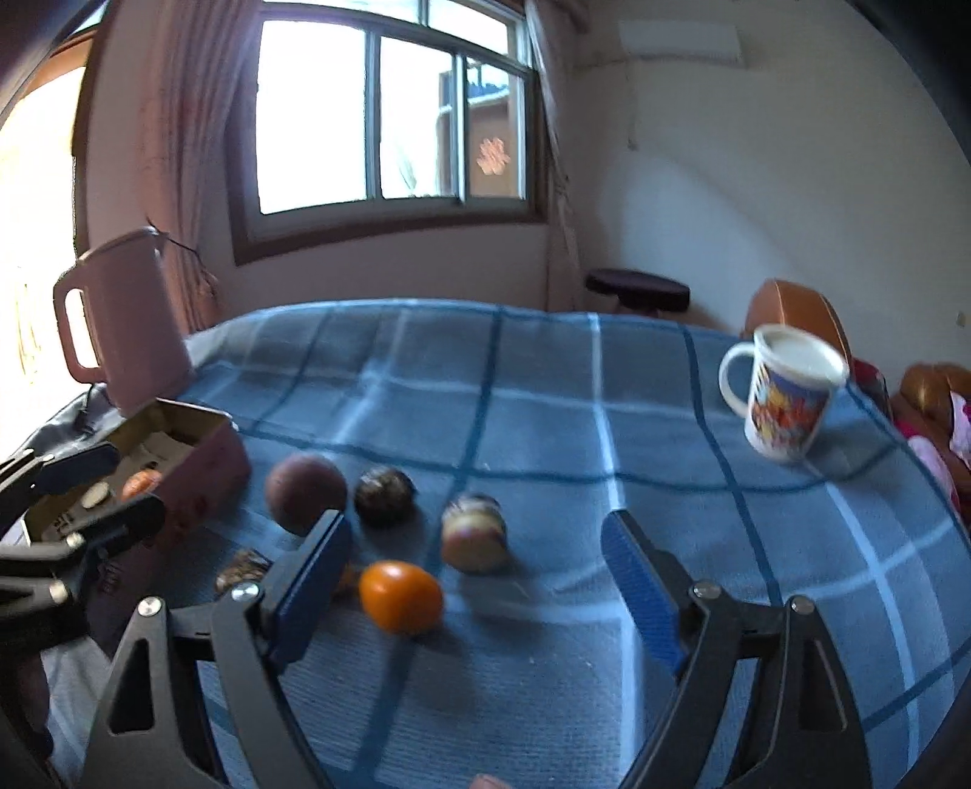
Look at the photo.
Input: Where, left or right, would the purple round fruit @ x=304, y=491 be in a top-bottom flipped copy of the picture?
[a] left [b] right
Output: [a] left
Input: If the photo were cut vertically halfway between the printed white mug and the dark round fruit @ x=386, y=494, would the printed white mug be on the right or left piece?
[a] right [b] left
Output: [a] right
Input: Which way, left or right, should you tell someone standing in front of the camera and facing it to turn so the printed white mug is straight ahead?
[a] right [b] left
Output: [b] left
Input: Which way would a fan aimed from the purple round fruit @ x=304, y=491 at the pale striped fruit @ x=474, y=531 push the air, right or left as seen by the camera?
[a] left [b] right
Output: [b] right
